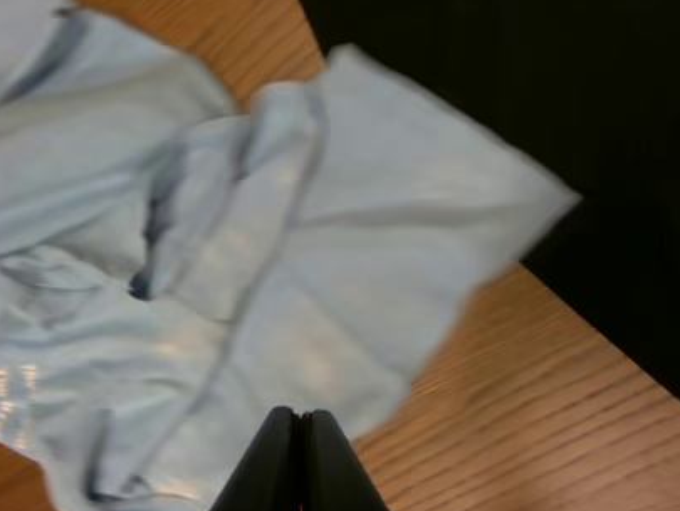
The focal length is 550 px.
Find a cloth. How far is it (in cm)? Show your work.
Pixel: (93, 264)
Edge pixels: (55, 504), (206, 71)
Apparent size = √((206 − 55)² + (504 − 71)²) = 459 px
Actual size ≈ 33.9 cm
Depth = focal length × actual size ÷ apparent size = 550 × 33.9 ÷ 459 = 40.6 cm
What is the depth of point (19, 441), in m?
0.42
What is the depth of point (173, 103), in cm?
36.0
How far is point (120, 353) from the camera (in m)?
0.39
